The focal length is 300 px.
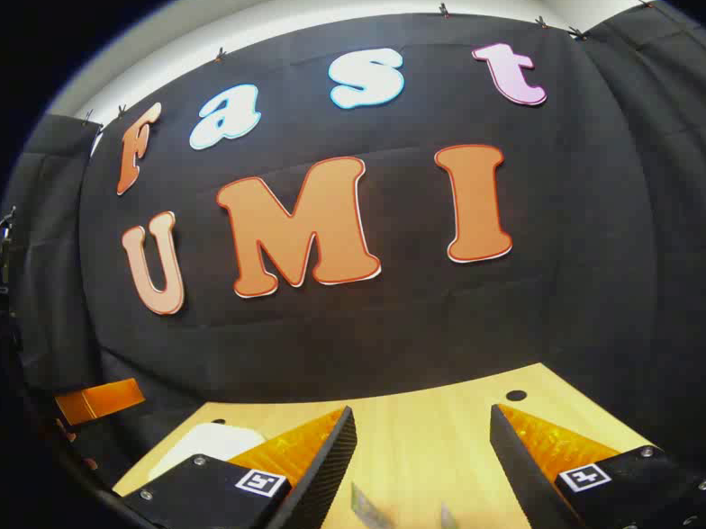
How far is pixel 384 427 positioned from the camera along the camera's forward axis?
540 millimetres

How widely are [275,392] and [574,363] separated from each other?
0.858 meters

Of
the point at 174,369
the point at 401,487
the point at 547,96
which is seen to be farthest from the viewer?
the point at 174,369

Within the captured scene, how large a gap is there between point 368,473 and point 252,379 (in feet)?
1.440

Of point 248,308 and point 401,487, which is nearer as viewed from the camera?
point 401,487

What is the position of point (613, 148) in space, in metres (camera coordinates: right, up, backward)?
(0.636, 0.366, -0.458)

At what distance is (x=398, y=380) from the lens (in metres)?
0.669

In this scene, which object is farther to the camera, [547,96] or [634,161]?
[547,96]

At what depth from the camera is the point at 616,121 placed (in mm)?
431

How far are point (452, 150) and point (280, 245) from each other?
448 mm

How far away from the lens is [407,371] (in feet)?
2.172

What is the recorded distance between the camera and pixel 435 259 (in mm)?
611

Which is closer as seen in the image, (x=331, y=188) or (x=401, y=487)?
(x=401, y=487)

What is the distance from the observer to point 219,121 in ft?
2.016

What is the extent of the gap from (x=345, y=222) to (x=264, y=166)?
0.247 meters

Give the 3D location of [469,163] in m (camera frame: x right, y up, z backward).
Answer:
(0.248, 0.263, -0.573)

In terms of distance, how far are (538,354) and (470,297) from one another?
0.941 feet

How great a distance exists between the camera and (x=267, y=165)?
0.615 m

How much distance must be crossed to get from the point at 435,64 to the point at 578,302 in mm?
804

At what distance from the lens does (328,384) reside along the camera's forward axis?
2.263 ft

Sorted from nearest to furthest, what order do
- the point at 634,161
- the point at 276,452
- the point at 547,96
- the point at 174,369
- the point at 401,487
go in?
1. the point at 276,452
2. the point at 401,487
3. the point at 634,161
4. the point at 547,96
5. the point at 174,369

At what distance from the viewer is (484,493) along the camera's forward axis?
10.62 inches

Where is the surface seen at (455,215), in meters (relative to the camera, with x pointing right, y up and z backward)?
(0.218, 0.124, -0.594)
